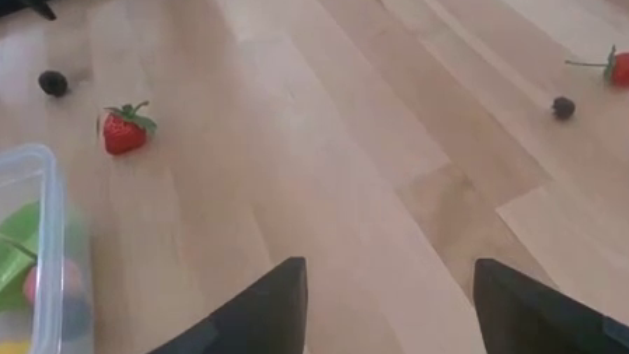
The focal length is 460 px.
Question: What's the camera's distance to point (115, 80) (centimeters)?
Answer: 47.2 centimeters from the camera.

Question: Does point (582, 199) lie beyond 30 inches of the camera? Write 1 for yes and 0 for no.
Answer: 0

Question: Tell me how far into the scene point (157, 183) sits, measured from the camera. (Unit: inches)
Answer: 14.3 inches or so.

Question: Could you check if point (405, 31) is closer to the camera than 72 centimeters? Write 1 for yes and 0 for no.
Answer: 1

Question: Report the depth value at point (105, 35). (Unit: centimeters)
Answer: Somewhere near 53.6 centimeters.

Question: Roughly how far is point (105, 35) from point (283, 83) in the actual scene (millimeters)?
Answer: 250 millimeters

